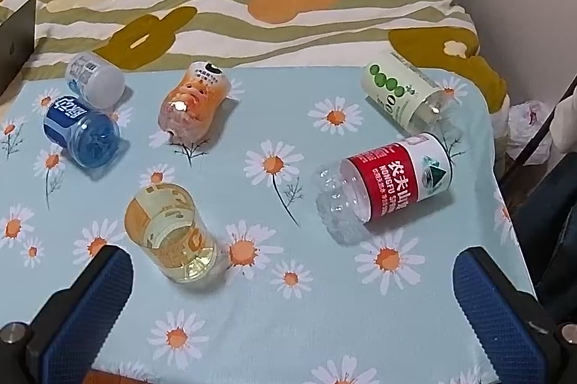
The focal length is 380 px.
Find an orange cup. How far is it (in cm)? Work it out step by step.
Position in the image: (191, 104)
Opposite edges: (174, 144), (210, 63)
Apparent size = sqrt((210 - 174)^2 + (144 - 63)^2) = 89 px
Physical size ≈ 10.2 cm
Depth = focal length * physical size / apparent size = 380 * 10.2 / 89 = 43.6 cm
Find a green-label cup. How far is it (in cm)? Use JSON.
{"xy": [403, 88], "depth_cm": 39.6}
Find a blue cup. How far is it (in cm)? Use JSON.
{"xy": [80, 129], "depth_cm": 37.7}
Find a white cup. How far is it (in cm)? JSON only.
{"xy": [95, 78], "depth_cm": 43.9}
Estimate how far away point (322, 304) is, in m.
0.312
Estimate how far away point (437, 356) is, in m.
0.271
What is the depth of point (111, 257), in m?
0.099
